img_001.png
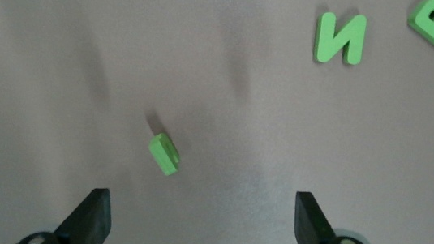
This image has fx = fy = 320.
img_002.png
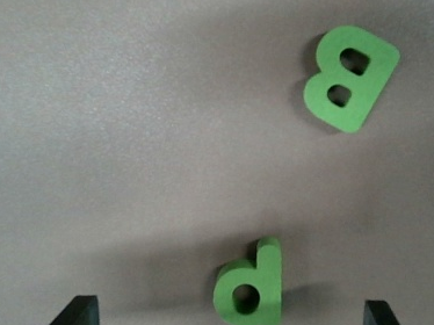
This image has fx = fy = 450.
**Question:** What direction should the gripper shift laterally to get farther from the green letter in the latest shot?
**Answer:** left

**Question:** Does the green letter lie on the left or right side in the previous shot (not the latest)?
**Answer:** right

